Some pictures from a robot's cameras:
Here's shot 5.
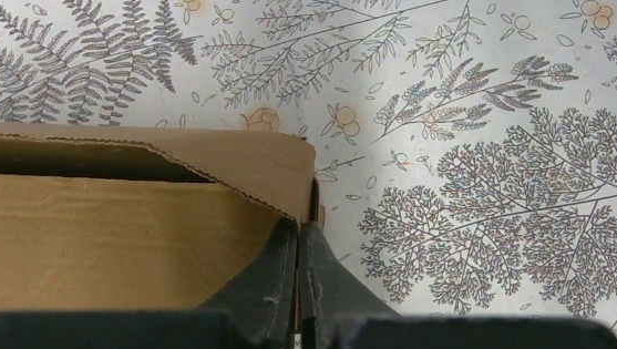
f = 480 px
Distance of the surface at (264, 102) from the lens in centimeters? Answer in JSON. {"value_cm": 25.6}
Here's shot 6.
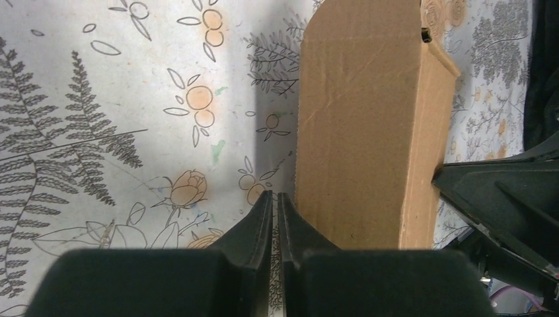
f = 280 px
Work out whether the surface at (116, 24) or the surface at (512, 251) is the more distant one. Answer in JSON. {"value": "surface at (512, 251)"}
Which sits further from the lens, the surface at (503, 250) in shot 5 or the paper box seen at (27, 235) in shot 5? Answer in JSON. {"value": "surface at (503, 250) in shot 5"}
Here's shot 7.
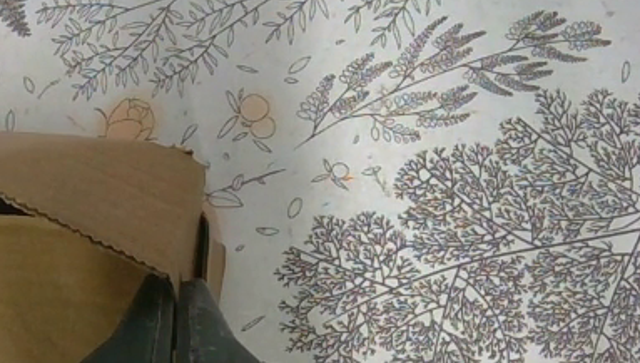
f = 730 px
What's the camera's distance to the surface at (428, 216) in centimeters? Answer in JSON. {"value_cm": 25.7}
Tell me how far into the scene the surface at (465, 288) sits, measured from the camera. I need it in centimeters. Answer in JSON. {"value_cm": 25.6}
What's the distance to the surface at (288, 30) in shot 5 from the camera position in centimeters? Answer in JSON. {"value_cm": 25.9}
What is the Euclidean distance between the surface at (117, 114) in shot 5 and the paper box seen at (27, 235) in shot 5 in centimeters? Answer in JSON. {"value_cm": 11.3}
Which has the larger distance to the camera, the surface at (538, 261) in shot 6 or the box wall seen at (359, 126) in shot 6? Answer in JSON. {"value": "surface at (538, 261) in shot 6"}
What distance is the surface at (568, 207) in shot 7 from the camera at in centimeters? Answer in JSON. {"value_cm": 26.3}
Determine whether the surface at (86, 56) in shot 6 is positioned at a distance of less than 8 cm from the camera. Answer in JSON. {"value": false}
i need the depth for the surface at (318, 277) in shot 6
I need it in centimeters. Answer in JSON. {"value_cm": 3.2}
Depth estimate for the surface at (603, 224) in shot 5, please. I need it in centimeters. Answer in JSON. {"value_cm": 24.5}
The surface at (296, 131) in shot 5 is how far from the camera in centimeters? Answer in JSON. {"value_cm": 25.4}
